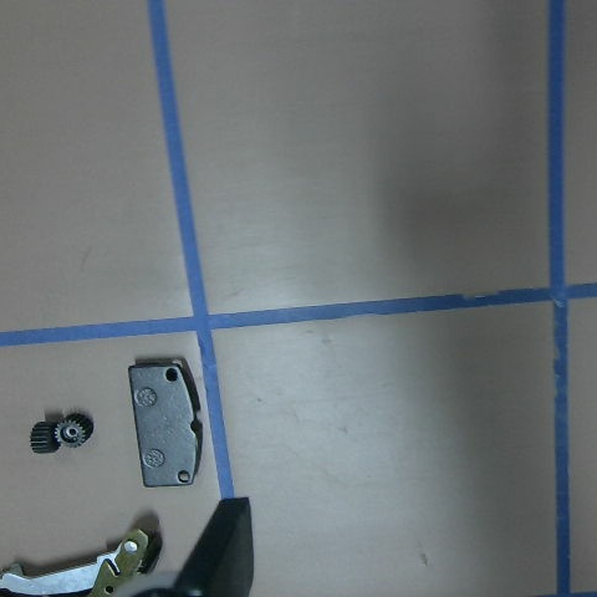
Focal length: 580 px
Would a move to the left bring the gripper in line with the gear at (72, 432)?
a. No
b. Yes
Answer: b
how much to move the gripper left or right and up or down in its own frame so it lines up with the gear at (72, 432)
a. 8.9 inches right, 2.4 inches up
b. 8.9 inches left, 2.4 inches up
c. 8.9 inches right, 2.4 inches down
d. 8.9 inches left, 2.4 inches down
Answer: d
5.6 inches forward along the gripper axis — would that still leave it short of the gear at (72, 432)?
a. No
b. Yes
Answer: b
